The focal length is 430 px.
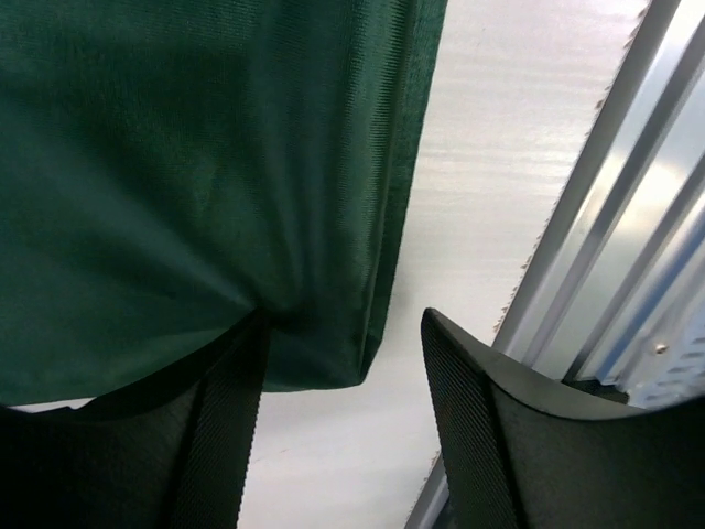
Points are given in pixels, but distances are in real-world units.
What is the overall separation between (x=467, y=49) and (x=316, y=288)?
79mm

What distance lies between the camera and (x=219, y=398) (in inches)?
3.62

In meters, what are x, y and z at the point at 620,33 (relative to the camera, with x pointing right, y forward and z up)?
(0.073, 0.117, 0.064)

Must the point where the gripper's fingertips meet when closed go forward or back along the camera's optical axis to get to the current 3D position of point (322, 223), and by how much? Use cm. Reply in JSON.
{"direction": "back", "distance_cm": 2.7}

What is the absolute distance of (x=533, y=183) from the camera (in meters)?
0.14

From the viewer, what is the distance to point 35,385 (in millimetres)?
143

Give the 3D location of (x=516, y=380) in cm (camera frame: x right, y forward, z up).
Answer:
(3.3, 8.7, -2.3)

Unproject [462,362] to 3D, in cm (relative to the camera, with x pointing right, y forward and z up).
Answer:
(2.5, 9.9, -2.2)

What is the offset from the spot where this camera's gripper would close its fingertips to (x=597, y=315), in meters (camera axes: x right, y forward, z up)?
(0.111, 0.039, -0.003)

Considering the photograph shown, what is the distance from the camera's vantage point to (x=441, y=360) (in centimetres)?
12.2

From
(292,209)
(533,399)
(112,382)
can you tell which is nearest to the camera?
(533,399)

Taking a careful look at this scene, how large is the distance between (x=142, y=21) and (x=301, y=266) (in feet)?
0.24

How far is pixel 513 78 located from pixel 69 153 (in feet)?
0.38

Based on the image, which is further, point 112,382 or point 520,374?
point 112,382

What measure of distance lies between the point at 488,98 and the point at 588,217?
6.5cm

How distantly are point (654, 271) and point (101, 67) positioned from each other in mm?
203

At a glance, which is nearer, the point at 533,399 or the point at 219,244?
the point at 533,399

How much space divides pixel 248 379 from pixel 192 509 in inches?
1.61

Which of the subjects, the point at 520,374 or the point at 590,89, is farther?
the point at 590,89

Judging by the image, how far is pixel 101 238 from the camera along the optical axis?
0.12 meters

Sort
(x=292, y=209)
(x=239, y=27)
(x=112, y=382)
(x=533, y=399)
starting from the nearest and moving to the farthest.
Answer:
(x=533, y=399), (x=239, y=27), (x=292, y=209), (x=112, y=382)

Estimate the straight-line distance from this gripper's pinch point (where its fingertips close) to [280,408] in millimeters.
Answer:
61

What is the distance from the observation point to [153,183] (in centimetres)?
11.2

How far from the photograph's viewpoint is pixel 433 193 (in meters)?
0.14

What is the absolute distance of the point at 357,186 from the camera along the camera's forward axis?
11.6 cm

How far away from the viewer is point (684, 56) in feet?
0.41

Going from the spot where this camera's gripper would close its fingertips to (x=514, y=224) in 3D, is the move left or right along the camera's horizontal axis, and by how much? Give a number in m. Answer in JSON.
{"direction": "right", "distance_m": 0.059}
